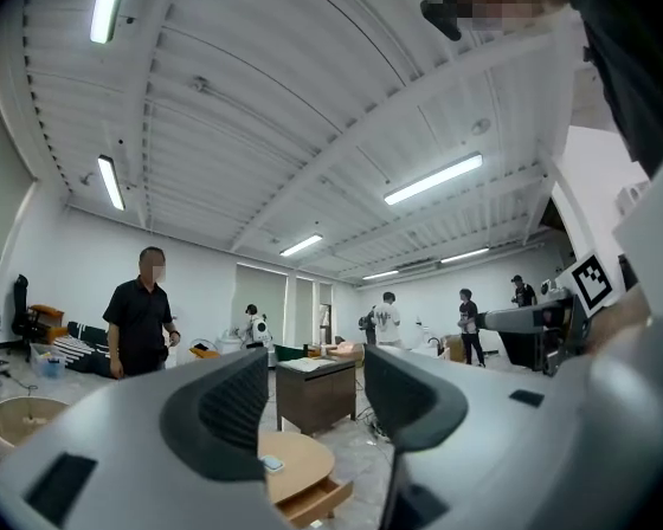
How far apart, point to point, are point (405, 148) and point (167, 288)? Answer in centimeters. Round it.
~434cm

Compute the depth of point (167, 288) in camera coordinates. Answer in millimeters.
Roughly 2589mm from the viewpoint.

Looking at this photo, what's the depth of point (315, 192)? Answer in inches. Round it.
It's 91in away.

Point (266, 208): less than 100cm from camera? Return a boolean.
false

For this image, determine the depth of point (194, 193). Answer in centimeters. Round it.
I'd say 206cm.

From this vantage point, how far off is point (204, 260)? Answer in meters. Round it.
3.27m from the camera.

